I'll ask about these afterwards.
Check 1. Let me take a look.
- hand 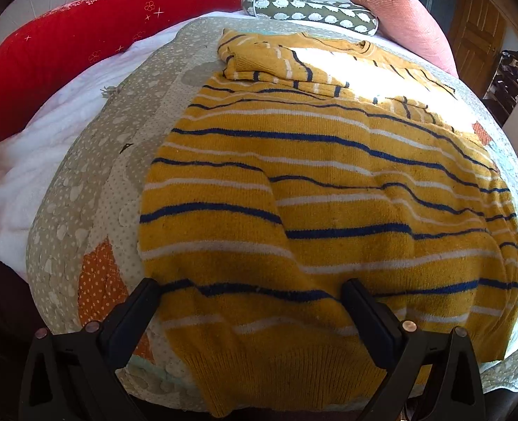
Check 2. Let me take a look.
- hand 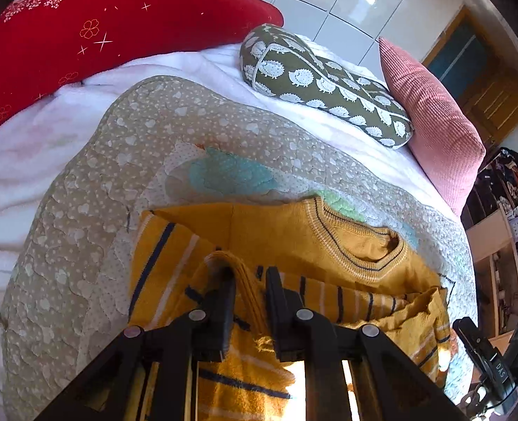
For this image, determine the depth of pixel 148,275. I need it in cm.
13.2
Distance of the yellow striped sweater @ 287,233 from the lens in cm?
20.4
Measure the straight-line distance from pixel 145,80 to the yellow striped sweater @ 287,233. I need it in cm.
26.8
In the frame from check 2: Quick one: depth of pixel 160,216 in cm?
16.1
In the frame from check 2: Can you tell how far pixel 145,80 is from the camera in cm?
22.2
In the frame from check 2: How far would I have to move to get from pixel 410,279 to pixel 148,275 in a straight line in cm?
30.5
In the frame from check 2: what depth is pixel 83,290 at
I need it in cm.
12.0
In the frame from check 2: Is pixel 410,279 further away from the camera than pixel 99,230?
yes
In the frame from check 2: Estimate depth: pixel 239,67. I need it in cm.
36.0
